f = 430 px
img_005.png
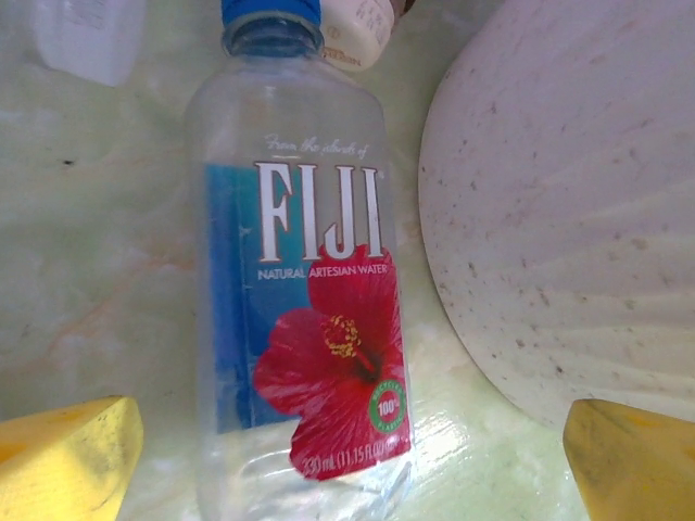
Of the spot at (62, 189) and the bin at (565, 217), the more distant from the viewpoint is the spot at (62, 189).
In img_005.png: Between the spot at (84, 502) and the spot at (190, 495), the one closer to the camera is the spot at (84, 502).
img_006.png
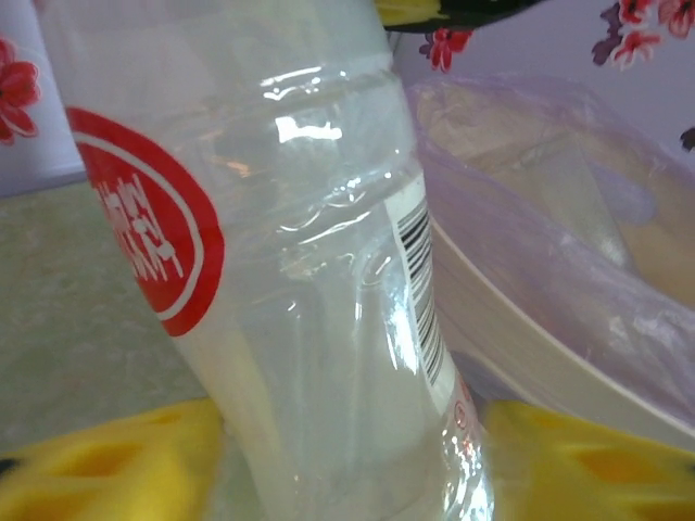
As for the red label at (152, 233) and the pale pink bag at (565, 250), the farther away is the pale pink bag.
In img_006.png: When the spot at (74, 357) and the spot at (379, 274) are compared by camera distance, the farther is the spot at (74, 357).
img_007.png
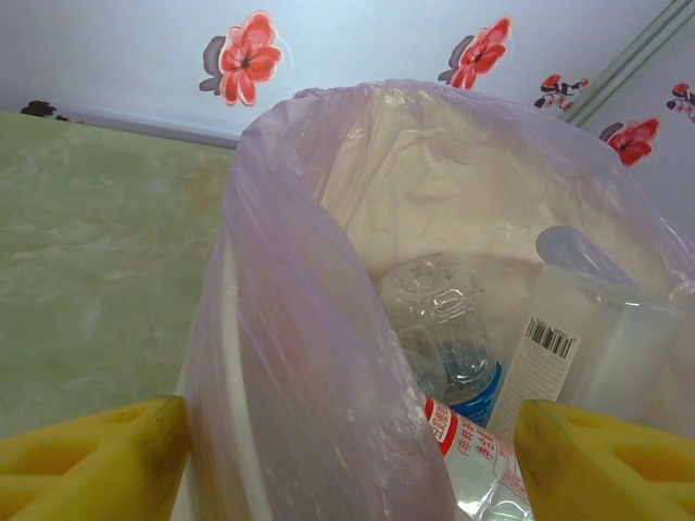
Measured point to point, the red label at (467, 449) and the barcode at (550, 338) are 3 in apart.
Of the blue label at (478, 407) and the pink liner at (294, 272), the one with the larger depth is the blue label.
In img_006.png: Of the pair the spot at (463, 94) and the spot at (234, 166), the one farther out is the spot at (463, 94).
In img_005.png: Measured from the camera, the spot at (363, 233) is 4 in away.
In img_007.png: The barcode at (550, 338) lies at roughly 9 in from the camera.
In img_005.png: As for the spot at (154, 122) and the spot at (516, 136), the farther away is the spot at (154, 122).
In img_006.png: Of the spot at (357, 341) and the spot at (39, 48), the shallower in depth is the spot at (357, 341).
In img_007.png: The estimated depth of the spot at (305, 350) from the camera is 3 in.
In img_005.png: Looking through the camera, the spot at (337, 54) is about 6 in away.
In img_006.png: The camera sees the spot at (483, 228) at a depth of 6 in.
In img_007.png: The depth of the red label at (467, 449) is 7 in.
